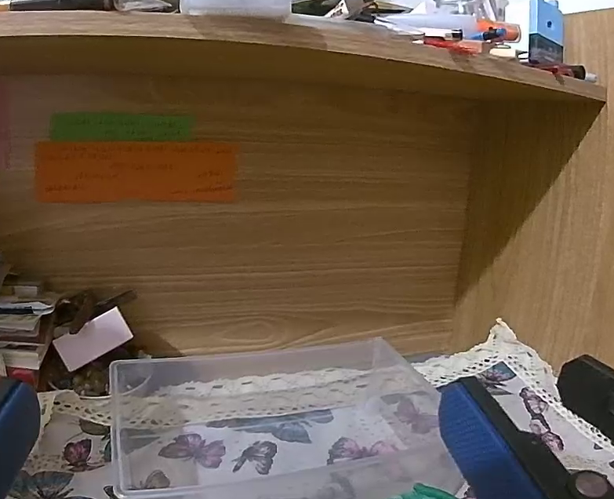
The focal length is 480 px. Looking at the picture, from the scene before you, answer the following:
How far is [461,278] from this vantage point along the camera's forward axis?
638 mm

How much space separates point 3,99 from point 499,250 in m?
0.583

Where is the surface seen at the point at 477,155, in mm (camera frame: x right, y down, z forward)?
(226, -120, 595)

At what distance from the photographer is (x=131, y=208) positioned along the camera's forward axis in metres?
0.467

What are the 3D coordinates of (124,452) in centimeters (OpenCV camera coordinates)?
(-11.8, 13.7, 28.5)

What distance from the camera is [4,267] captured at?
0.409m

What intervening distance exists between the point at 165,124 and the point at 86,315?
0.671 feet

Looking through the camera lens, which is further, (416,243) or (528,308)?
(416,243)

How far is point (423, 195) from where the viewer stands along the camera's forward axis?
598mm

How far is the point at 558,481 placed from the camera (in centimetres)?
7.1

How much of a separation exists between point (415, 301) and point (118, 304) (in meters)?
0.378

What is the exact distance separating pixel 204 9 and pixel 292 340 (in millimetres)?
418

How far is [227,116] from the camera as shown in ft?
1.581

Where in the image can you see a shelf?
[161,39]

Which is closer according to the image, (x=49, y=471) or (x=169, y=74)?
(x=49, y=471)

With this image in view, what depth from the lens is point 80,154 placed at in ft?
1.420

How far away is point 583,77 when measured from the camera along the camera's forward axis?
387mm

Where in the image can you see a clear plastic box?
(280, 428)

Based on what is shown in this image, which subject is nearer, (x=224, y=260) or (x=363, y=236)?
(x=224, y=260)
